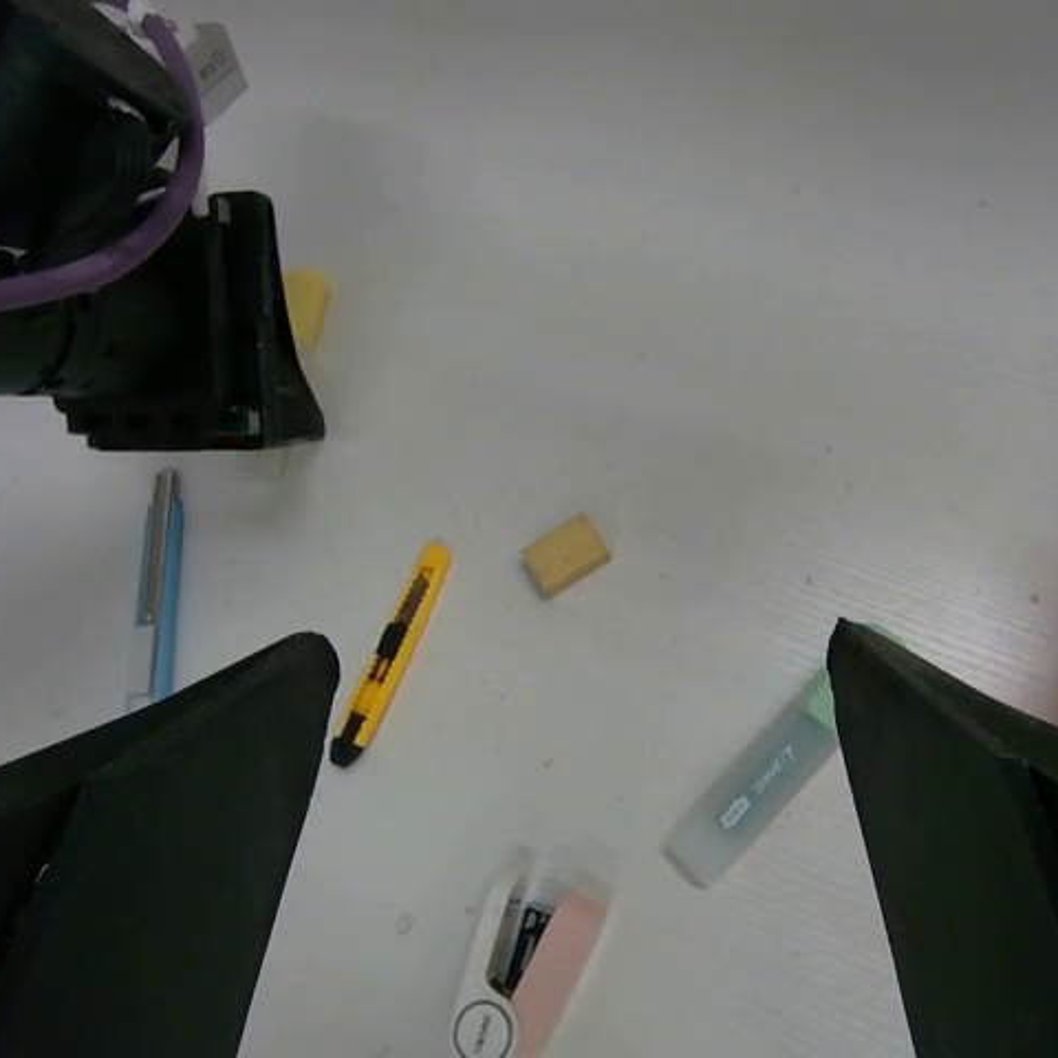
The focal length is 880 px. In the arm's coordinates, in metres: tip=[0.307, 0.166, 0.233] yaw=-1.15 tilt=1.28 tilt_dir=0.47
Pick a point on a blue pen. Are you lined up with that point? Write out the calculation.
Blue pen: at (157, 600)
Going straight down, the gripper lands at: (695, 792)
Offset right in the picture ≈ -0.245 m
Offset up in the picture ≈ 0.092 m
Picture right, in the arm's axes = (cos(yaw), sin(yaw)) = (cos(-1.15), sin(-1.15)) = (0.408, -0.913)
Picture up, in the arm's axes = (-sin(yaw), cos(yaw)) = (0.913, 0.408)
Move = offset right · picture right + offset up · picture up = -0.245 · (0.408, -0.913) + 0.092 · (0.913, 0.408) = (-0.016, 0.261) m
New position = tip + move = (0.307, 0.166) + (-0.016, 0.261) = (0.291, 0.427) m
Length of the move = √((-0.016)² + 0.261²) = 0.261 m
Lined up (within 0.02 m)? 0.261 ≥ 0.02, so no
